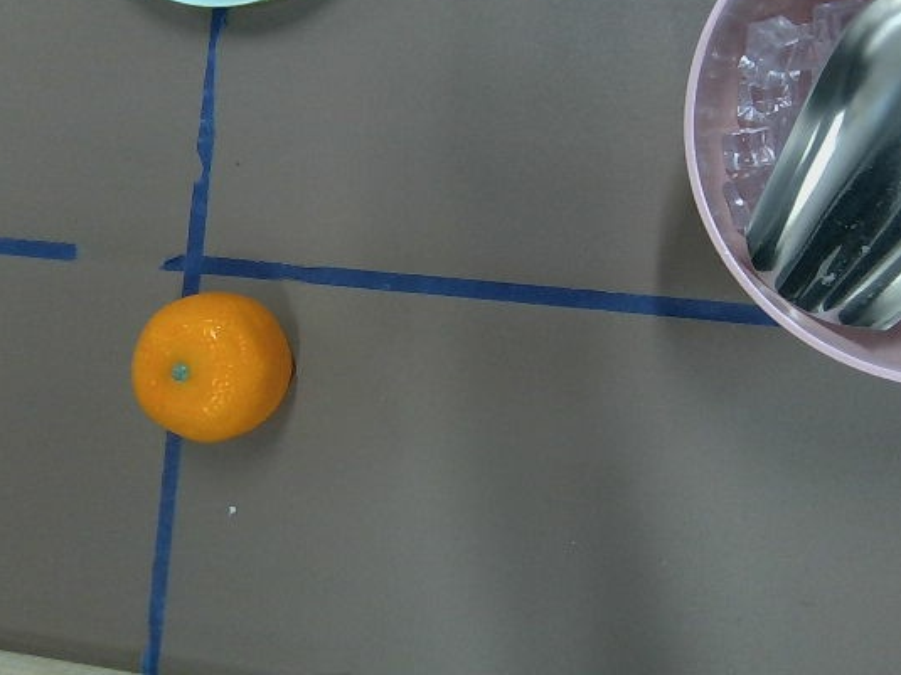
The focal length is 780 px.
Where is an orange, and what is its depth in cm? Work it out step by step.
Location: (213, 362)
Edge pixels: (187, 296), (233, 435)
Apparent size = sqrt((233 - 187)^2 + (435 - 296)^2) = 146 px
Physical size: about 7.3 cm
Distance from the camera = focal length * physical size / apparent size = 780 * 7.3 / 146 = 39.0 cm
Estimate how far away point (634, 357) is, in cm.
39.8
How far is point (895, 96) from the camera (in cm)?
30.0
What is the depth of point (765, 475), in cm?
38.6
